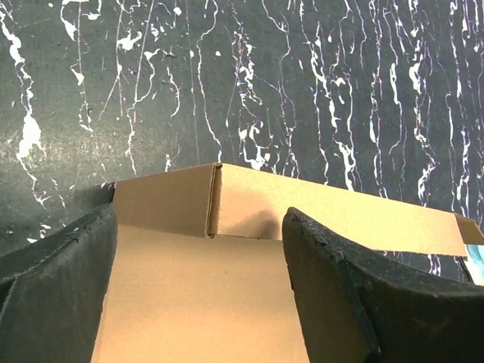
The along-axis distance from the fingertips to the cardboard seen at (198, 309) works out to 1.5 cm.
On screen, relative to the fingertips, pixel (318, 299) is lower.
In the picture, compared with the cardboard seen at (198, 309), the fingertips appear higher.
